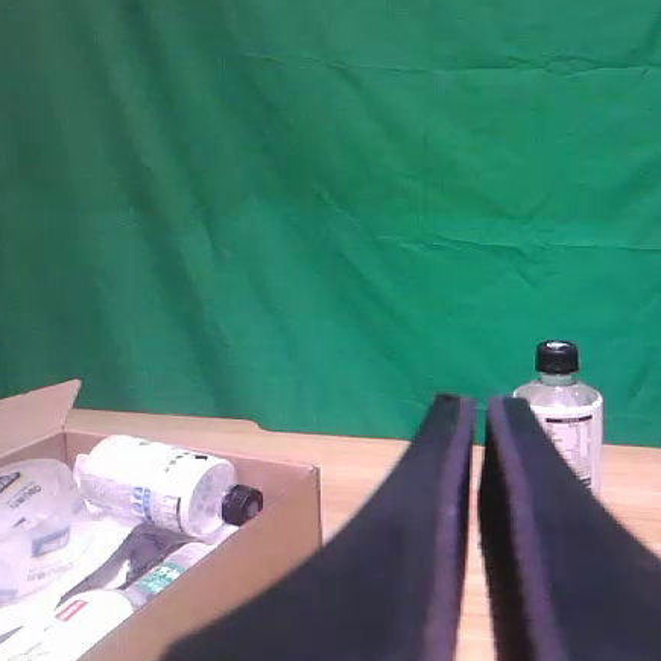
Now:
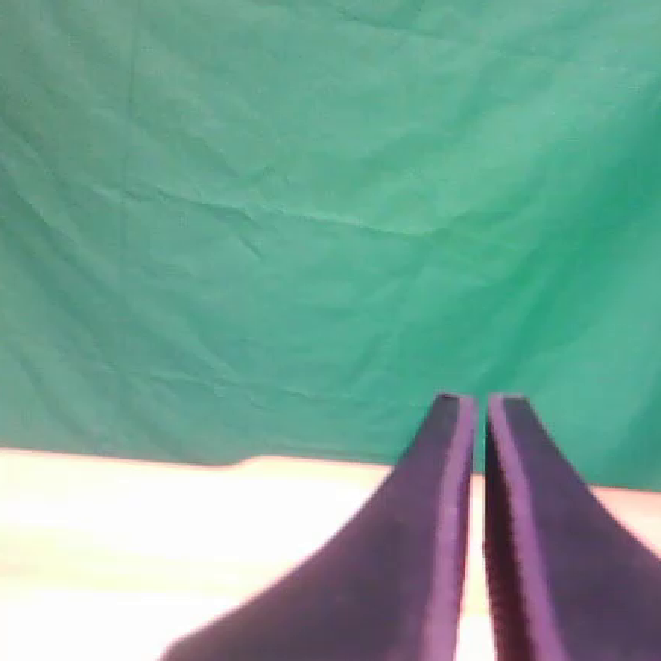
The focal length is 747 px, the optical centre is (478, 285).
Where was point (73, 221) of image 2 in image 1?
[387, 275]
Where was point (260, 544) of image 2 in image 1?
hidden
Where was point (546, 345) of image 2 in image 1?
out of view
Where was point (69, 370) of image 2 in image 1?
[387, 406]
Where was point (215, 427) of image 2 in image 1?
hidden
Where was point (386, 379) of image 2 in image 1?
out of view
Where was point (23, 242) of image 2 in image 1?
[351, 298]
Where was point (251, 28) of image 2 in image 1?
[514, 91]
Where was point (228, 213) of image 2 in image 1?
[506, 252]
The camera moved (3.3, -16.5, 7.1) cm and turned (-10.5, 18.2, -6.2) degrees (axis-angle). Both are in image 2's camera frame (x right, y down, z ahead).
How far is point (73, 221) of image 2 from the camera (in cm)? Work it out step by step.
Match in image 1: (387, 275)
Lens distortion: small
Corrected for the turn = (387, 275) rotated by (10.5, -18.2, 6.2) degrees = (132, 102)
Shift in y = 102 - 221 = -119 px
Pixels from centre = 102 - 285 = -183 px
Depth = (focal length * move down - pixels from centre * move ahead) / shift = (747 * (-16.5) - (-183) * 7.1) / (-119) = (-12325.5 - (-1299.3)) / (-119) = -11026.2 / (-119) = 92.7 cm
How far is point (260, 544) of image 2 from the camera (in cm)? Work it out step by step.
Match in image 1: hidden, so can't triangulate
Depth by eye: about 66.3 cm
